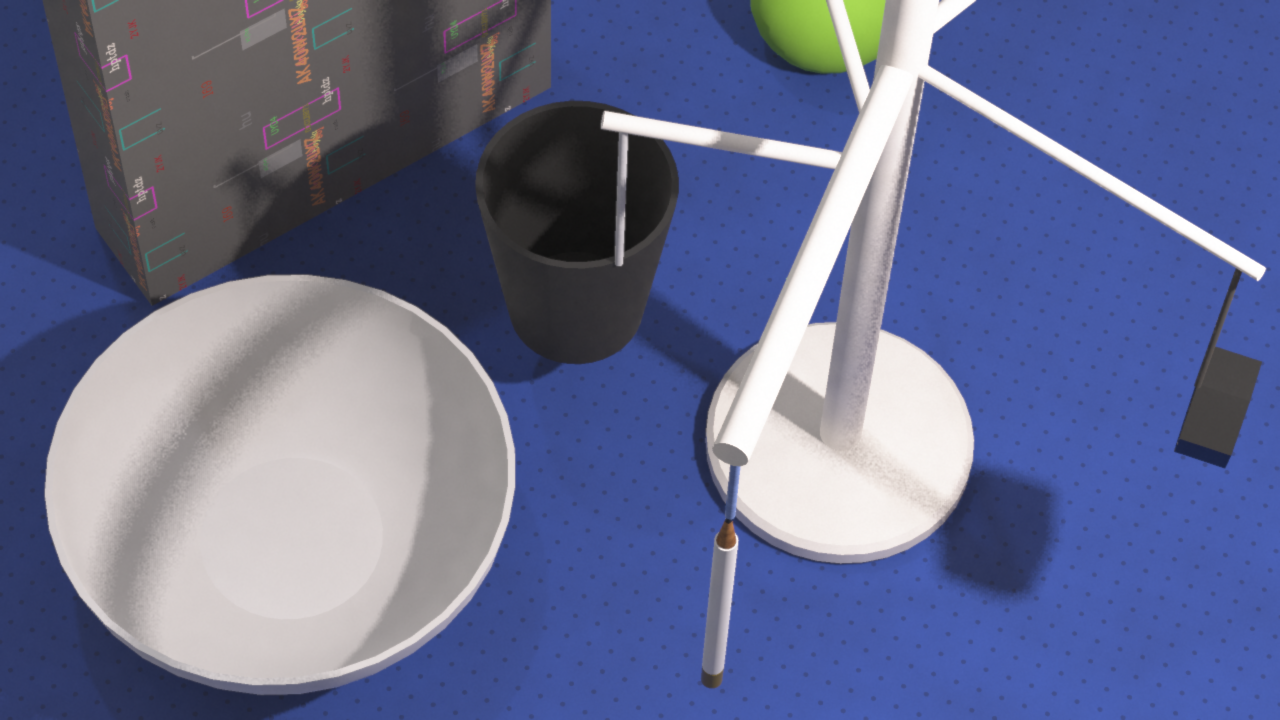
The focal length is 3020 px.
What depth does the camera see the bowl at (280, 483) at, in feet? 4.4 feet.
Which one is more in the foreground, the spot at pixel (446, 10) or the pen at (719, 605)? The pen at (719, 605).
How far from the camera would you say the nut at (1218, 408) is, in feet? 3.7 feet.
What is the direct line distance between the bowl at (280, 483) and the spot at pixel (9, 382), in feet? 0.4 feet.
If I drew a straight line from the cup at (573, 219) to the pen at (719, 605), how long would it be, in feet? 0.9 feet.
